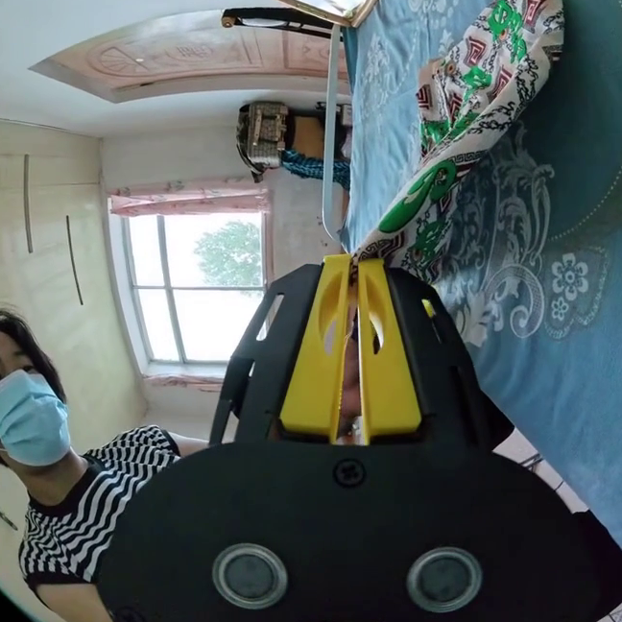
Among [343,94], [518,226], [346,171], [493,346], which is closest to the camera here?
[518,226]

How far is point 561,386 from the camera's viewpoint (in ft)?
0.578

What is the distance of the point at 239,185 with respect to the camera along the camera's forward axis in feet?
9.684

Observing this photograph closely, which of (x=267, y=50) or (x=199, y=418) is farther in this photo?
(x=199, y=418)

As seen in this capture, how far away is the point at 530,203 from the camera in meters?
0.199

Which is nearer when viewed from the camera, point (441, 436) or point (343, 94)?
point (441, 436)

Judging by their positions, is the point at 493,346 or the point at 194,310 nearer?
the point at 493,346

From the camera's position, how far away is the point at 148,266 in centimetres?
369.2

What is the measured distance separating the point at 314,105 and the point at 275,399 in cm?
271.7

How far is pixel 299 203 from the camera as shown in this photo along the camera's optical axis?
3.161 metres

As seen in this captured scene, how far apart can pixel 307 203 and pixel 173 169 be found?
178.0 centimetres

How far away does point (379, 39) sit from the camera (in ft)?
1.647

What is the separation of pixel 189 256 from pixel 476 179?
12.889 feet

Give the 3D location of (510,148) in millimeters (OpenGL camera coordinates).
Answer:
(221, 177, -208)

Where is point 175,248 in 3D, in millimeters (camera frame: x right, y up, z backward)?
(-1971, 824, -3568)

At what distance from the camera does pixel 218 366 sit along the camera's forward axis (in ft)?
14.543

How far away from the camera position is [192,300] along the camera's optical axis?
396.0cm

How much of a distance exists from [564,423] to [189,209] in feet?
11.919

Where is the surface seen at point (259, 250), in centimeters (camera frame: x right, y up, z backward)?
(-71.8, 81.3, -360.4)

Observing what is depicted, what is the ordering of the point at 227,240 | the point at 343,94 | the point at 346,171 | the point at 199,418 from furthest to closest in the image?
the point at 199,418
the point at 227,240
the point at 346,171
the point at 343,94

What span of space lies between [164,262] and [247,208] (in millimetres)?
1579

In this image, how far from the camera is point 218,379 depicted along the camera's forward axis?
405.0 cm

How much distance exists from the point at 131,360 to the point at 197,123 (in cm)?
368.7
